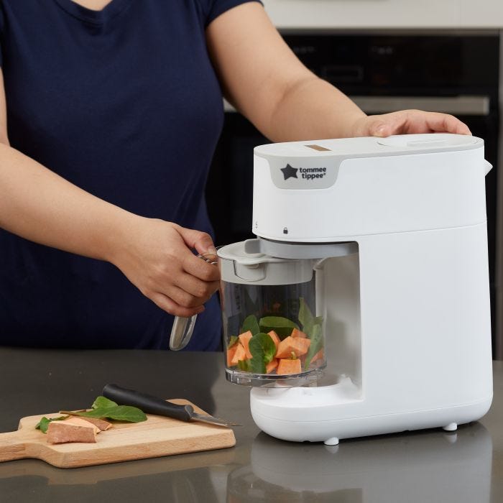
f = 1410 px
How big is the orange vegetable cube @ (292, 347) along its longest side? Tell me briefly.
I'd say 0.03 m.
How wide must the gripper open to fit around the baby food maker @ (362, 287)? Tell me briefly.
Around 0.24 m across.
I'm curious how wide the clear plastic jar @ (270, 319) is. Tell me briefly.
Approximately 0.08 m.
